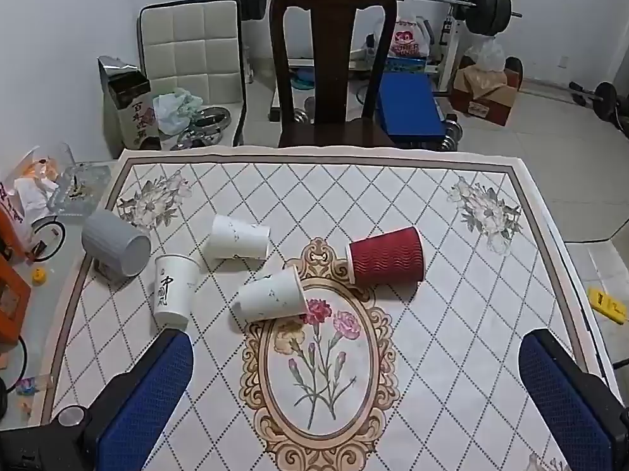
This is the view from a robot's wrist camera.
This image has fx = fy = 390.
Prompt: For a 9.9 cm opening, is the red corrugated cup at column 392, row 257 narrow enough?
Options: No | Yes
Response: Yes

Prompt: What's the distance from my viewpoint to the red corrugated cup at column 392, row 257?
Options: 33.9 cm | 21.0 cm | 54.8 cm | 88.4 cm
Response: 54.8 cm

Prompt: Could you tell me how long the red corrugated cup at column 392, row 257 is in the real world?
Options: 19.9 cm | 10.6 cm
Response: 10.6 cm

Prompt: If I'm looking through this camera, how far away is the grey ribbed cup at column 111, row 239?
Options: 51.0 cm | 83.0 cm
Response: 51.0 cm

